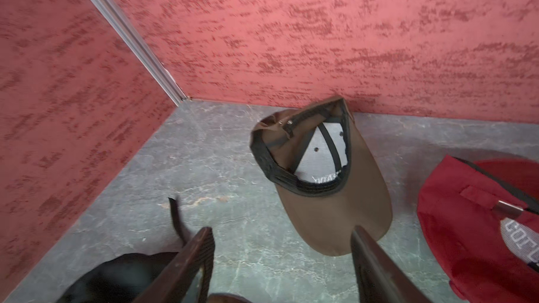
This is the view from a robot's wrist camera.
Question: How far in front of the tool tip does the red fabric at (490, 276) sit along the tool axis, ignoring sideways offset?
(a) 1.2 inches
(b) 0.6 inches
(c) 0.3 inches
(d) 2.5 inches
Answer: d

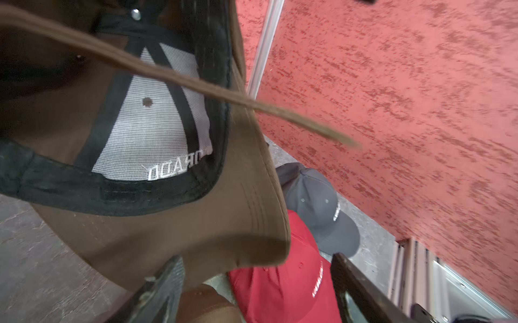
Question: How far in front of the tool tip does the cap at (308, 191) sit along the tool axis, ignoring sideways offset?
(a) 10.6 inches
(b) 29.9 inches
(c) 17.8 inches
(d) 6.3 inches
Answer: a

